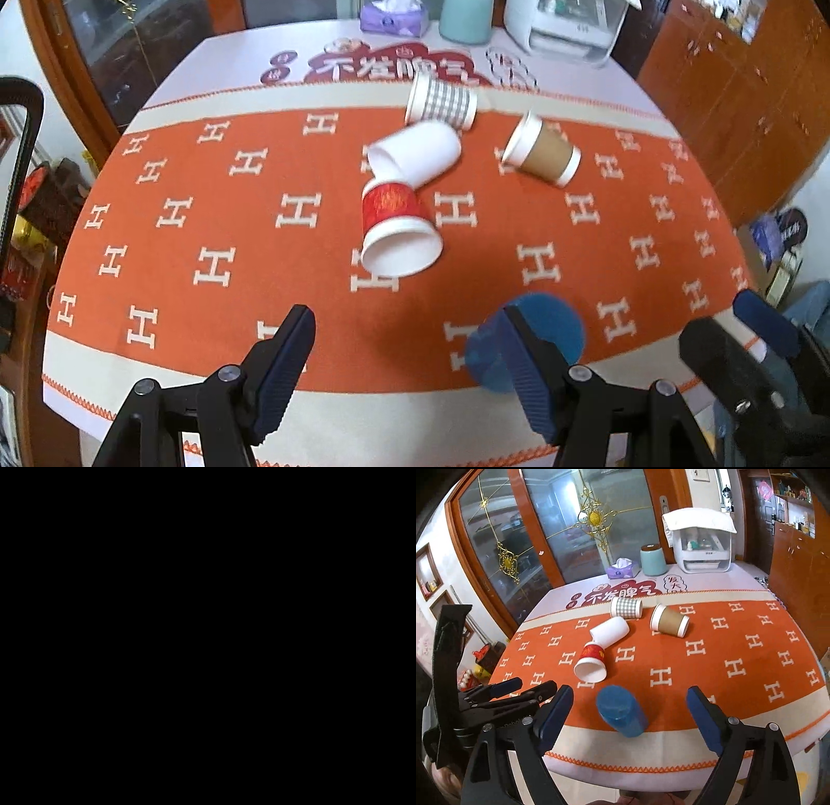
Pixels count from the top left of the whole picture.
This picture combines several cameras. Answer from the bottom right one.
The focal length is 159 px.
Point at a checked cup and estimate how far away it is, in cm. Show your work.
Position in the image: (626, 607)
Opposite edges: (609, 607), (642, 610)
Apparent span = sqrt((642 - 609)^2 + (610 - 607)^2) = 33 px
Physical span ≈ 9.8 cm
Distance from the camera = focal length * physical span / apparent span = 159 * 9.8 / 33 = 47.2 cm
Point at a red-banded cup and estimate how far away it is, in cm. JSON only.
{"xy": [592, 664], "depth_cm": 35.0}
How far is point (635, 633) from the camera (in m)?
0.46
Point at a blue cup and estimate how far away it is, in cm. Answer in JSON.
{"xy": [620, 712], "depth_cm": 20.8}
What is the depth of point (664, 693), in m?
0.32
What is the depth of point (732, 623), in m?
0.40
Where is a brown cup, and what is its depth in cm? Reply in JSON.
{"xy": [669, 621], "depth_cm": 38.2}
